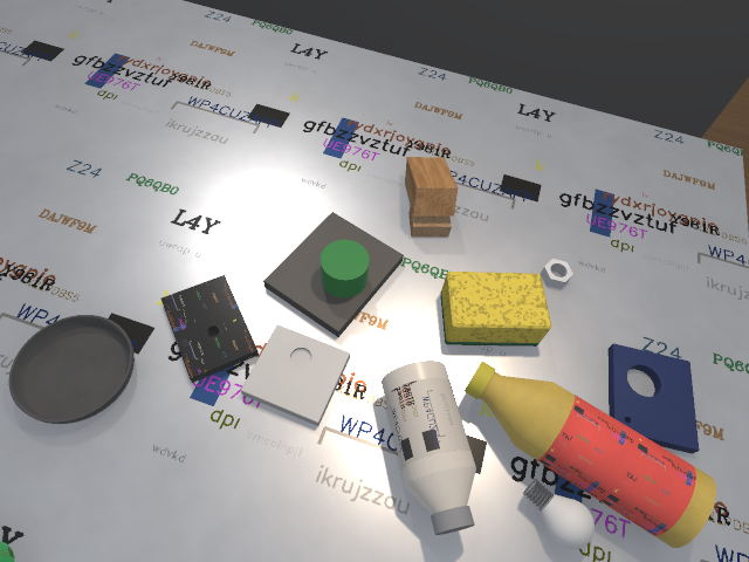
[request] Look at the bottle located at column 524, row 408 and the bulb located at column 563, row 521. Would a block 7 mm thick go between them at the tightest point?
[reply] yes
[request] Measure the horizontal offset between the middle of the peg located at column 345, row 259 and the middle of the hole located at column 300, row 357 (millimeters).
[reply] 91
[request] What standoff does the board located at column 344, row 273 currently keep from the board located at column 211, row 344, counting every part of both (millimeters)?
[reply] 31
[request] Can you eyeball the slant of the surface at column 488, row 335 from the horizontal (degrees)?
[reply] 89
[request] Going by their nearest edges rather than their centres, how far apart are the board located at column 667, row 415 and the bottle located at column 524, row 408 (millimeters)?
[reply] 12
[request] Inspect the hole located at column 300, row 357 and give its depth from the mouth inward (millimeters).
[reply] 3
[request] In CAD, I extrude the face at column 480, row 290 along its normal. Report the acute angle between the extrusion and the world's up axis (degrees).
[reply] 0
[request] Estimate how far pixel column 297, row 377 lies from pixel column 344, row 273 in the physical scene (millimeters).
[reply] 101
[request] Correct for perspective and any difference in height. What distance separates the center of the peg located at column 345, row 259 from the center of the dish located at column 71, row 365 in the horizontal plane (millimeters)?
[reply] 247
